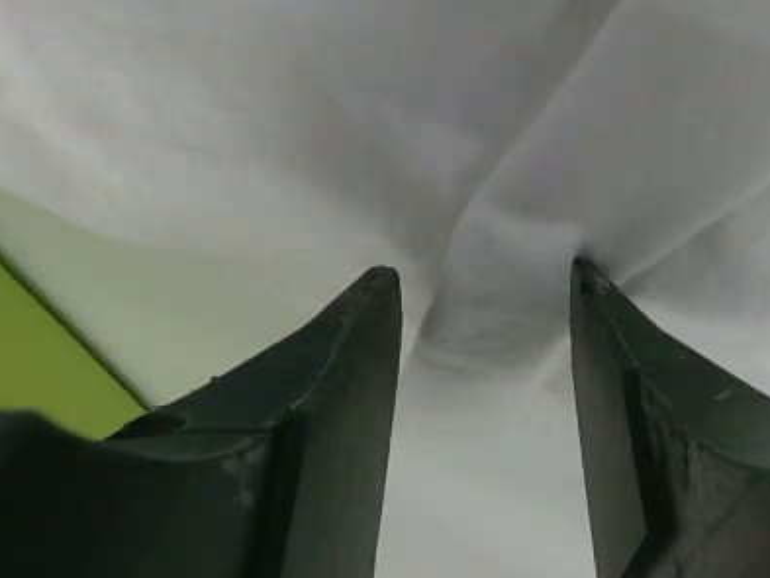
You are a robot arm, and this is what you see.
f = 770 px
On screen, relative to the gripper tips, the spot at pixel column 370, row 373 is lower.
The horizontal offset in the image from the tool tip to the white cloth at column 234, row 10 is 0.044 m left.
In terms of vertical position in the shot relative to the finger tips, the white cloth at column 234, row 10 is further up.
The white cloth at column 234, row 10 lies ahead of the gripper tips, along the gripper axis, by 0.027 m.
